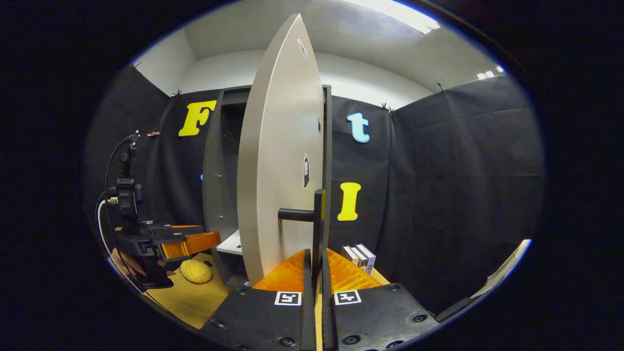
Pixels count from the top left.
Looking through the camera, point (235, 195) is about 60.3 cm away.
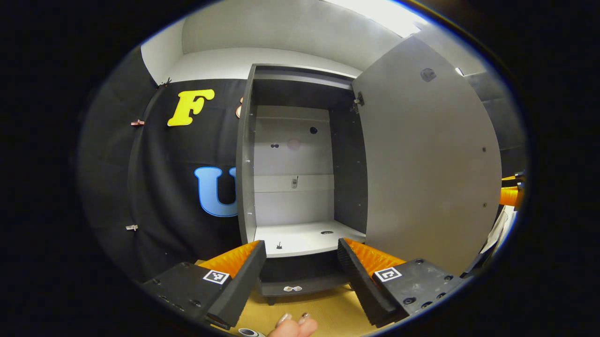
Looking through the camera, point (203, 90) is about 71.8 cm away.
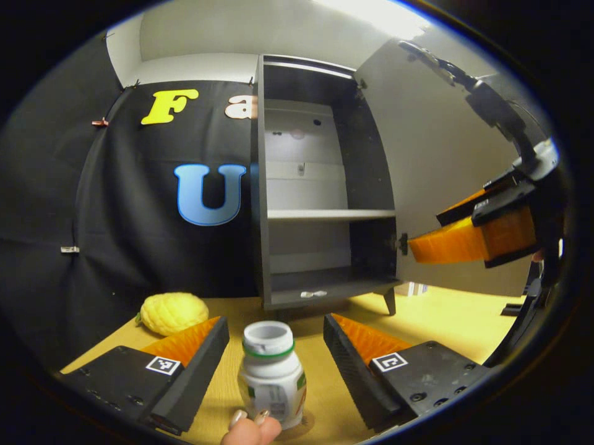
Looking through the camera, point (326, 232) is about 73.4 cm away.
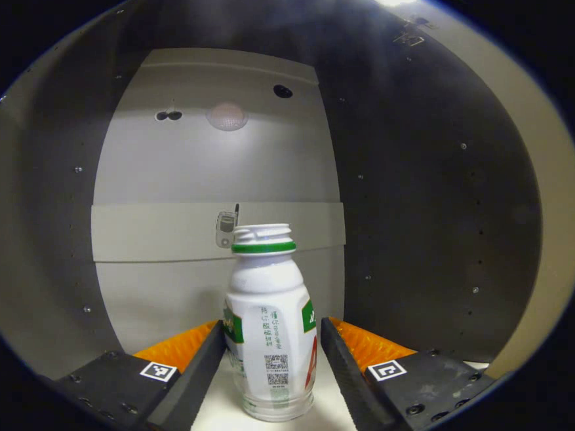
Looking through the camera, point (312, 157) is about 31.7 cm away.
